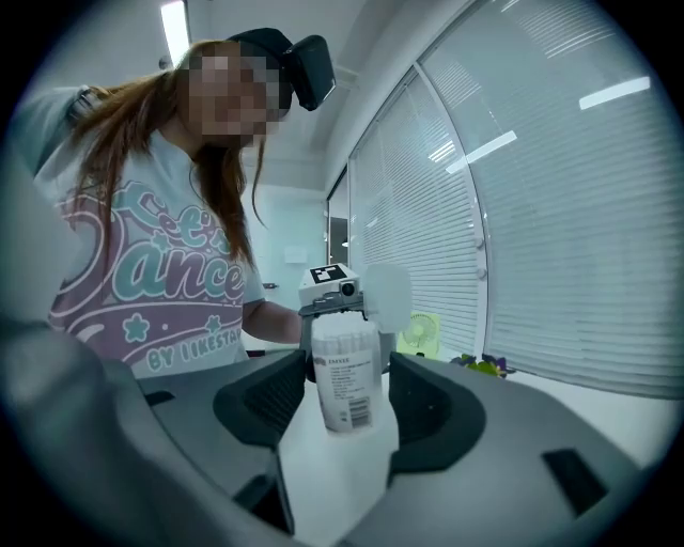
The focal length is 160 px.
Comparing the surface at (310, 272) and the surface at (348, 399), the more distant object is the surface at (310, 272).
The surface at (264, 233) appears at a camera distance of two thousand fifty-five millimetres.
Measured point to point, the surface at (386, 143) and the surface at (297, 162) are one thousand nine hundred twelve millimetres apart.
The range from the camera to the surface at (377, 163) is one thousand twenty-six millimetres.
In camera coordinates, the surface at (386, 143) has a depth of nine hundred nine millimetres.
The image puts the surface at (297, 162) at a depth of two thousand two hundred twenty-four millimetres.
